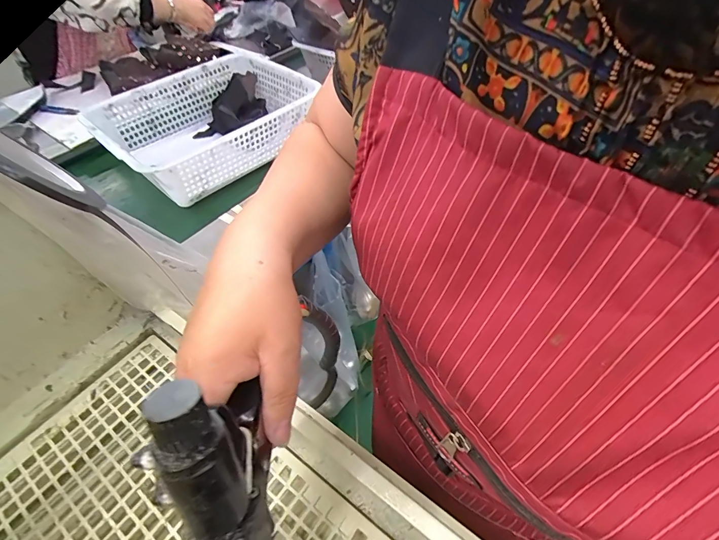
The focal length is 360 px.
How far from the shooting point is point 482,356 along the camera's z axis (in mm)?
171

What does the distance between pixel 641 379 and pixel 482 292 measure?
0.064m

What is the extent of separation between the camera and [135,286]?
378 millimetres

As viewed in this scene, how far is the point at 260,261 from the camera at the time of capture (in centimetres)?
21.6

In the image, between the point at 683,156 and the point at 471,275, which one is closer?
the point at 683,156

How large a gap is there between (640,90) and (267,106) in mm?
848

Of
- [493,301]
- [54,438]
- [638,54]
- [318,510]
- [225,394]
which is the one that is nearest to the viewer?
[638,54]

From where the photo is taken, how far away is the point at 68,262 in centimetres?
36.6

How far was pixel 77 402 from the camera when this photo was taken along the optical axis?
0.375 metres

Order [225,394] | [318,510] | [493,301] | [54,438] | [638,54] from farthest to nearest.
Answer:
[54,438], [318,510], [225,394], [493,301], [638,54]

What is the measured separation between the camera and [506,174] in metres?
0.148

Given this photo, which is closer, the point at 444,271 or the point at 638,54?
the point at 638,54

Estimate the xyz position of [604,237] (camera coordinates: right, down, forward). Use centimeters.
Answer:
(8.8, -1.2, 13.1)

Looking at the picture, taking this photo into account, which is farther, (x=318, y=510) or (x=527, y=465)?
(x=318, y=510)

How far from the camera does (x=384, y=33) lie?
19.9 cm

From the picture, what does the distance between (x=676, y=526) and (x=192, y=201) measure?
28.23 inches

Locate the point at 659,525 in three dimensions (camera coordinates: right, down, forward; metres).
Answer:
(0.110, 0.094, 0.134)

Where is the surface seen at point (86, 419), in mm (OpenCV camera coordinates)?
(-272, 150, 365)

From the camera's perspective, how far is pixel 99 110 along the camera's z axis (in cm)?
68.5

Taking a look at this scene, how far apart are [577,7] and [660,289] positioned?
0.104m

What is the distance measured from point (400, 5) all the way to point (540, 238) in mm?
134

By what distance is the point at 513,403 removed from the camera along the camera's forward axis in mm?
166

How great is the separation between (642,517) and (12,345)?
499 mm
